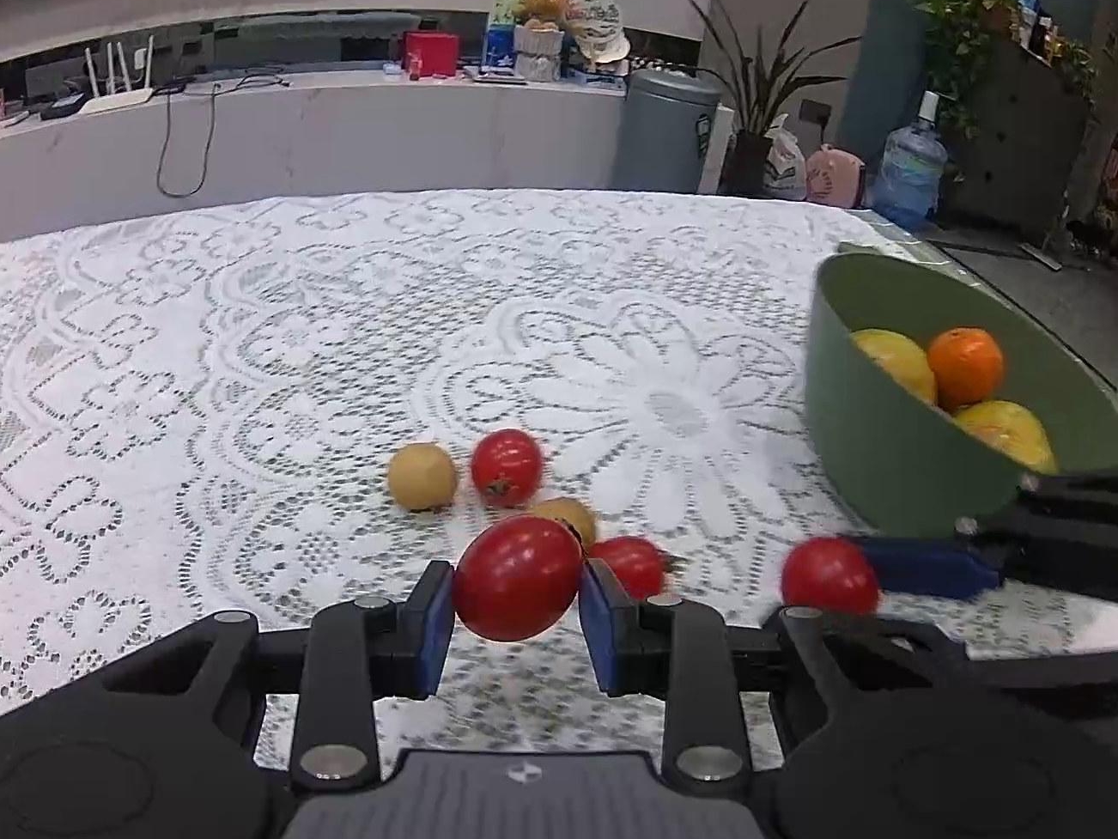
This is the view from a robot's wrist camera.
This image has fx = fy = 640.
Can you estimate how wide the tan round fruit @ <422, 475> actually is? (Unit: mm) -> Somewhere near 27 millimeters.
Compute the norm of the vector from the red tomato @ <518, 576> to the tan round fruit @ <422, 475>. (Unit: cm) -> About 10.4 centimeters apart.
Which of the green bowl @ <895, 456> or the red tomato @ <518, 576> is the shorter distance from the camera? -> Closer: the red tomato
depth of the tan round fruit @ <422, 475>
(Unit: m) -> Roughly 0.236 meters from the viewpoint.
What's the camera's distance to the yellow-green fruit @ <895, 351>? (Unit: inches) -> Estimated at 11.1 inches.
